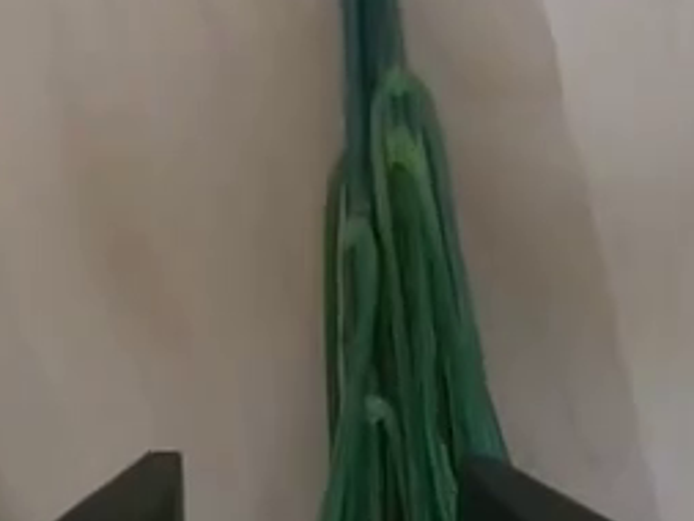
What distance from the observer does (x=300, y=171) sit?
5.32 inches

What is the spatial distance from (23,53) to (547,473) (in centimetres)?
10.5

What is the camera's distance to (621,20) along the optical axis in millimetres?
130

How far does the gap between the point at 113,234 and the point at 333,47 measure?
0.144ft

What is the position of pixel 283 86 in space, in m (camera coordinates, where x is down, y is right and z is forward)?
(-0.025, -0.010, 0.132)

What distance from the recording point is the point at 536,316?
13.9 cm

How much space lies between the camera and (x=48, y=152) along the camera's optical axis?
0.444 ft

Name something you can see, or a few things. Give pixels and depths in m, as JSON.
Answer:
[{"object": "leafy green stem", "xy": [388, 357], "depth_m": 0.135}]

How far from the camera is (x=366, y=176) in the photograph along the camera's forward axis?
0.435ft

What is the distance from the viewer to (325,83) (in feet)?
0.434

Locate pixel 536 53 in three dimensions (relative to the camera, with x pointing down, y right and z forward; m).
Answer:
(-0.029, 0.026, 0.131)

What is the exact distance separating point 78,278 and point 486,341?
0.065 meters

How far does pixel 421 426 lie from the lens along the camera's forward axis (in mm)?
134

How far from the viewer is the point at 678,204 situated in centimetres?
13.5

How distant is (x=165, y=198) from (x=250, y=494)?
0.169 ft
